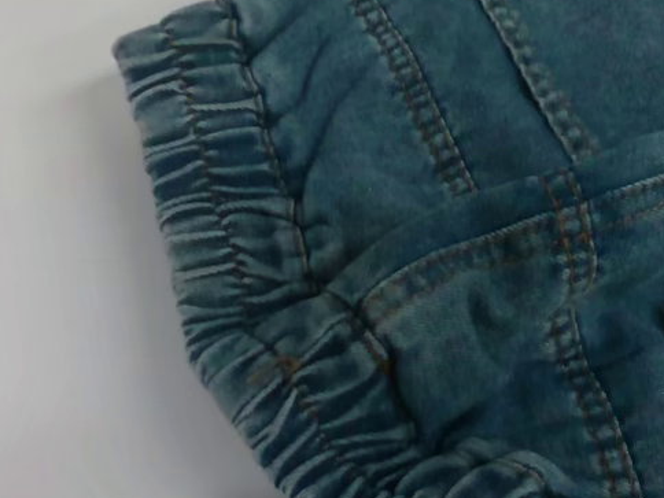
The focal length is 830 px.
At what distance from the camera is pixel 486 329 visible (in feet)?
0.823

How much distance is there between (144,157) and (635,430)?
0.173 m

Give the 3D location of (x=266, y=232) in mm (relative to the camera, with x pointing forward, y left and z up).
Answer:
(267, 21, 5)

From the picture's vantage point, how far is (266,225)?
0.879ft

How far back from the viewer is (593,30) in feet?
0.986

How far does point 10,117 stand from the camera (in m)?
0.291

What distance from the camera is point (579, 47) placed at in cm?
29.8

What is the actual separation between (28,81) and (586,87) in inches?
7.64

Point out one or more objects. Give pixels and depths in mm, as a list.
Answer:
- puckered waistband (244, 292): 259 mm

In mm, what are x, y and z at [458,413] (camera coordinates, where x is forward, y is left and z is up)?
(246, -38, -49)

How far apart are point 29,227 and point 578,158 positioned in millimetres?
182

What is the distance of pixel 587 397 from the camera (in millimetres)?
251

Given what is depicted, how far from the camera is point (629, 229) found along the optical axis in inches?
10.05

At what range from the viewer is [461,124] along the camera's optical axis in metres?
0.285

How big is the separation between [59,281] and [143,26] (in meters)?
0.099
